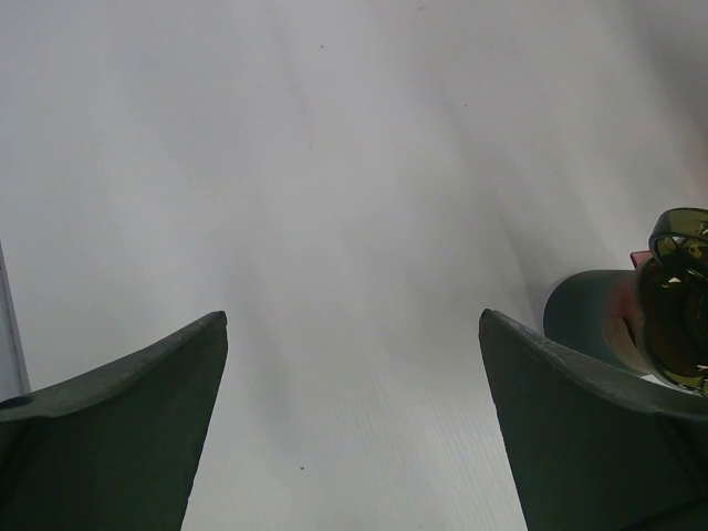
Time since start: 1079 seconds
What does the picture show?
Two dark gripper fingers reach over a pale, plain surface, with a shiny dark green mug at the right edge.
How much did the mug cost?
I can't tell its price from the photo.
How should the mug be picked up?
Gently, by its handle or body
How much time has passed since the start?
1079 seconds have passed since the start.
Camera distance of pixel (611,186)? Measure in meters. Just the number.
0.376
